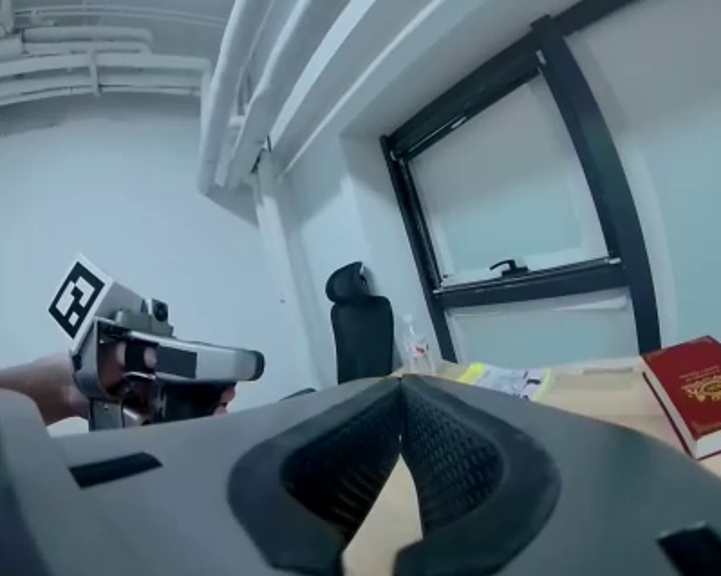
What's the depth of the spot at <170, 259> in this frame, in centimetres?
about 166.8 centimetres
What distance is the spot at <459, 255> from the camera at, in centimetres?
about 124.9 centimetres
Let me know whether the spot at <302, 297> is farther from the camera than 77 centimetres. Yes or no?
yes
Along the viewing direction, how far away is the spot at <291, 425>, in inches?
about 3.1 inches
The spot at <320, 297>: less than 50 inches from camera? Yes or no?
no
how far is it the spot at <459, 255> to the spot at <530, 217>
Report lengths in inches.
about 15.8 inches
